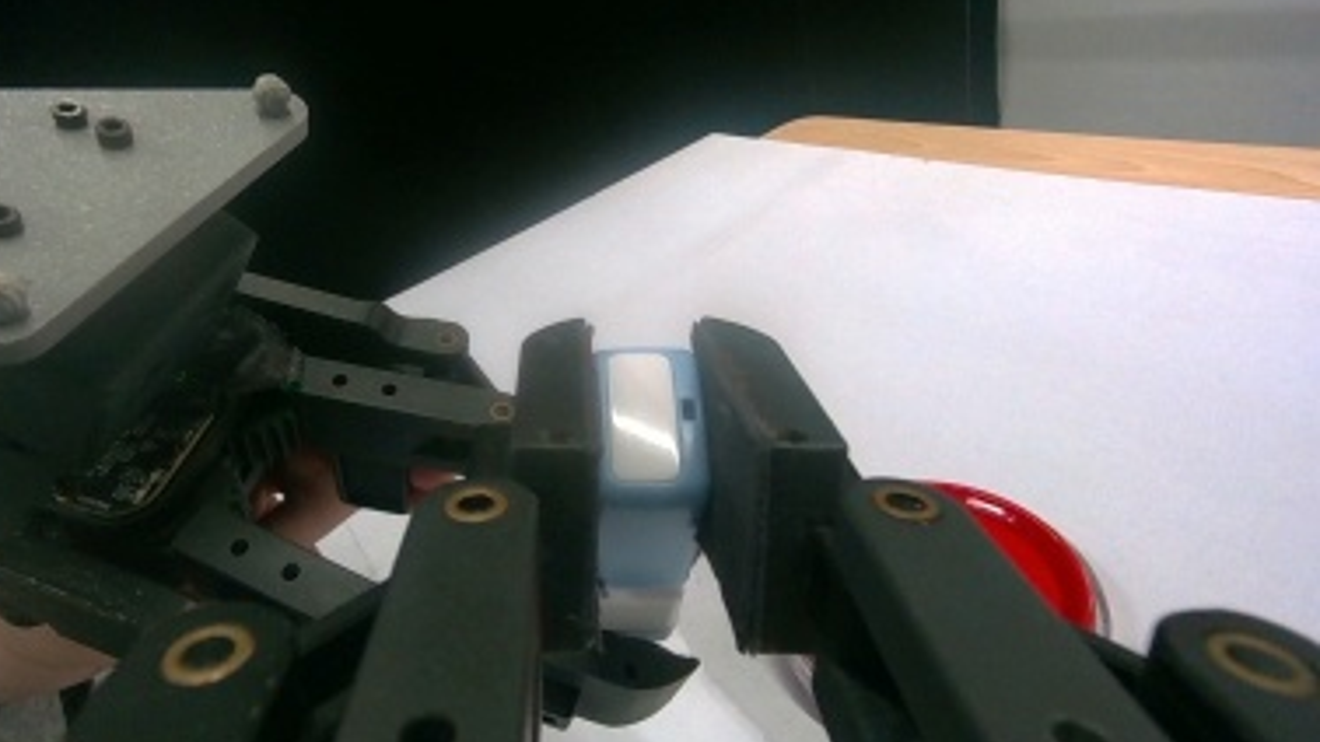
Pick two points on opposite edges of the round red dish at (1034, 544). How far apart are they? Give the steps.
True span ~ 4.6 cm
Edge pixels: (975, 487), (1104, 620)
Span in pixels = sqrt((1104 - 975)**2 + (620 - 487)**2) = 185 px
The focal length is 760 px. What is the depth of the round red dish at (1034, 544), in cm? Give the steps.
Depth = focal length * true span / span in pixels = 760 * 4.6 / 185 = 18.9 cm
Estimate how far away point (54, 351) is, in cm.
10.4
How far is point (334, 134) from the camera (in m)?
0.75
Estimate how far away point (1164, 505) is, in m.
0.21
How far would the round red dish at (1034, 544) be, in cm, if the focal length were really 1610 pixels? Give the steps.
Depth = focal length * true span / span in pixels = 1610 * 4.6 / 185 = 40.0 cm
